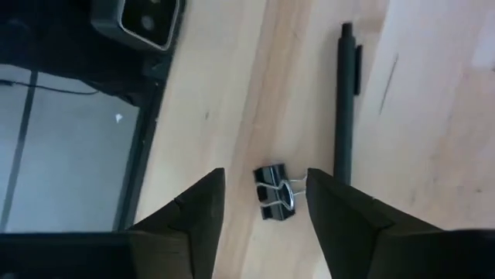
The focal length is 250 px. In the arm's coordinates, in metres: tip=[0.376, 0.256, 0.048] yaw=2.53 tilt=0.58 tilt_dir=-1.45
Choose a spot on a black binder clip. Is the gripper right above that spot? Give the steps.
Black binder clip: at (277, 194)
Spot straight below the gripper: (297, 171)
Gap right in the picture ~ -0.011 m
Gap up in the picture ~ -0.014 m
Picture right, in the arm's axes = (cos(yaw), sin(yaw)) = (cos(2.53), sin(2.53)) = (-0.819, 0.574)
Picture up, in the arm's axes = (-sin(yaw), cos(yaw)) = (-0.574, -0.819)
Move = gap right * picture right + gap up * picture up = -0.011 * (-0.819, 0.574) + (-0.014) * (-0.574, -0.819) = (0.017, 0.005) m
New position = tip + move = (0.376, 0.256) + (0.017, 0.005) = (0.393, 0.261) m
Length of the move = sqrt(0.017**2 + 0.005**2) = 0.018 m
Lined up (within 0.02 m)? 0.018 < 0.02, so yes
